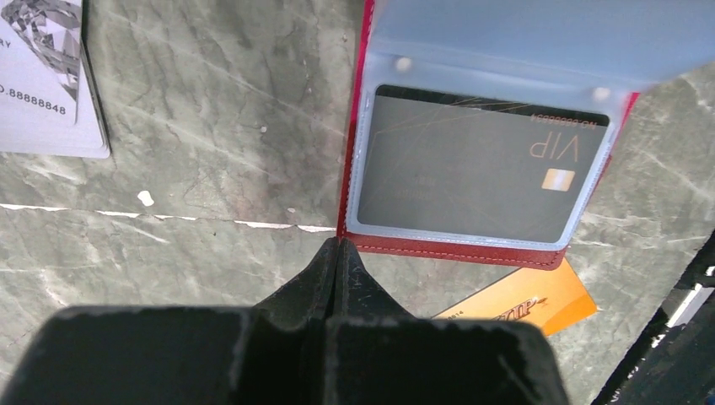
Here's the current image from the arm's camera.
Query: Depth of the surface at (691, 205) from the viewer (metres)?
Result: 0.160 m
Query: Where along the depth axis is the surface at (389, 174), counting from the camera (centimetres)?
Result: 13.8 cm
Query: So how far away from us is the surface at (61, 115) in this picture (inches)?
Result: 5.1 in
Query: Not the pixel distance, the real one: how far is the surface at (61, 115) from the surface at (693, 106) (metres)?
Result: 0.235 m
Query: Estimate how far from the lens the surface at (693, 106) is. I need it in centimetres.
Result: 13.8 cm
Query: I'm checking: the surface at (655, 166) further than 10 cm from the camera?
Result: Yep
